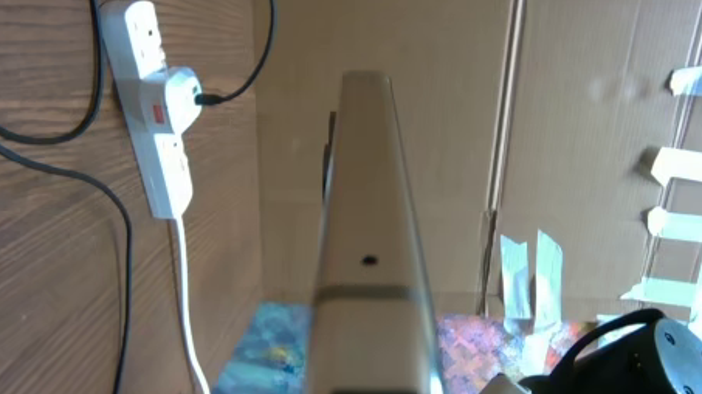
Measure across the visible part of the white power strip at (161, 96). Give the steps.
Real size ≈ 19.9 cm
Opposite edges: (135, 3), (190, 200)
Size in pixels = √((190 − 135)² + (200 − 3)²) = 205 px
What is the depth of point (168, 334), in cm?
57.0
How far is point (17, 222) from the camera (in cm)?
32.7
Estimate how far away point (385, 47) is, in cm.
84.4
